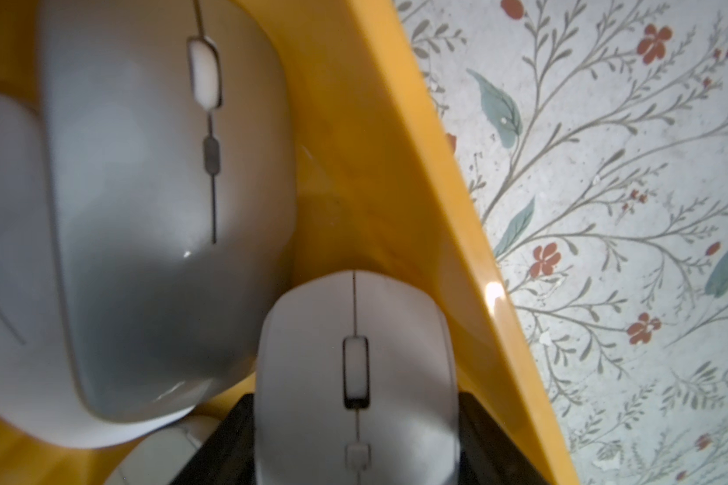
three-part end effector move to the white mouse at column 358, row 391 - Right by 0.1 centimetres / up by 2.3 centimetres / back by 1.2 centimetres
